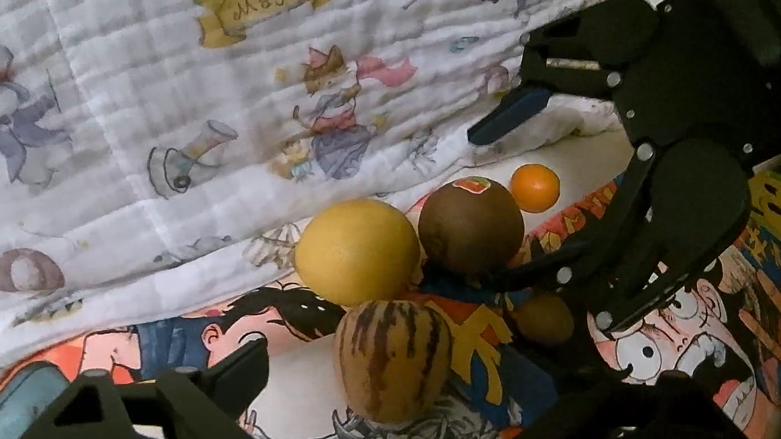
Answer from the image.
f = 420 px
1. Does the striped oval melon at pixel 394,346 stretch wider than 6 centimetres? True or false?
False.
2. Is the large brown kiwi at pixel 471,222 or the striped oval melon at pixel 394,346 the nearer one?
The striped oval melon.
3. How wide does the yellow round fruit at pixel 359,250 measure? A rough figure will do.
6 centimetres.
